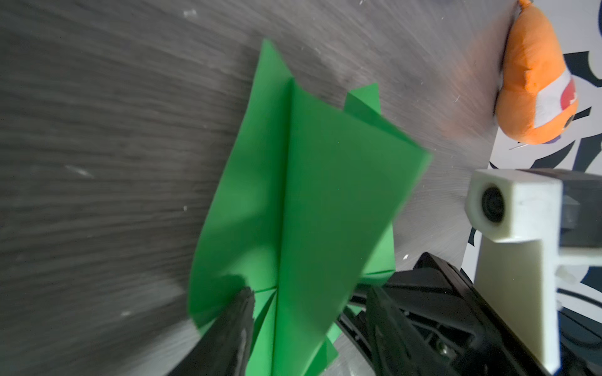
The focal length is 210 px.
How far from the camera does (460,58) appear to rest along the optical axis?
232 millimetres

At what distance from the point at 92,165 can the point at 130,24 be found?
0.04m

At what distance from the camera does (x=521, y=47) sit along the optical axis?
0.33m

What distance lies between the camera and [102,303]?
0.231 feet

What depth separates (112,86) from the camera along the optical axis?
0.06 m

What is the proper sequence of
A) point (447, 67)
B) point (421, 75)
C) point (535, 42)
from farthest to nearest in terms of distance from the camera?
point (535, 42) → point (447, 67) → point (421, 75)

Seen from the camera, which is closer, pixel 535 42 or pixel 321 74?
pixel 321 74

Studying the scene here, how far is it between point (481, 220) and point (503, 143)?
20.74 inches

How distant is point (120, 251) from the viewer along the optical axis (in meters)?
0.07

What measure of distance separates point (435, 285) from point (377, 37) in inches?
5.84

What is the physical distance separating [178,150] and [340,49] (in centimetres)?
9.4

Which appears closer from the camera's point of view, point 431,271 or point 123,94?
point 123,94

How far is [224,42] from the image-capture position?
77 mm

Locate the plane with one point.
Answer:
(309, 195)

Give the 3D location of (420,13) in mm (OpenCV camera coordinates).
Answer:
(86, -119, 161)

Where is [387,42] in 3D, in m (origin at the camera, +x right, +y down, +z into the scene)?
(0.053, -0.086, 0.141)

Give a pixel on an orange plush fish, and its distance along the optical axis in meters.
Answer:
[534,81], 0.329 meters

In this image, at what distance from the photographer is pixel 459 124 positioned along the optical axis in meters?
0.28

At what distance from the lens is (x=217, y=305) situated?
3.66 inches
